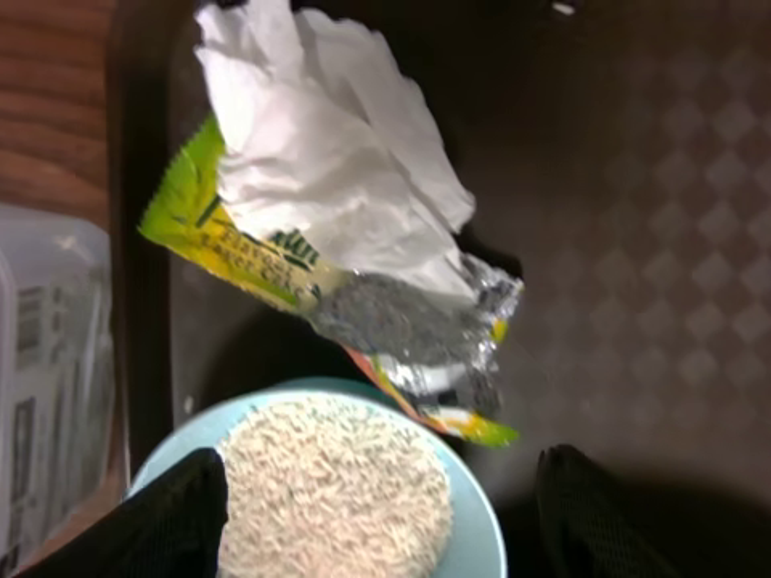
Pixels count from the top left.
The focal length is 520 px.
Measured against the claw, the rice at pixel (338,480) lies left.
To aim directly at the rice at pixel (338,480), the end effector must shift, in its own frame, down.
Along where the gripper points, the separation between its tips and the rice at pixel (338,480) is 6.9 centimeters.
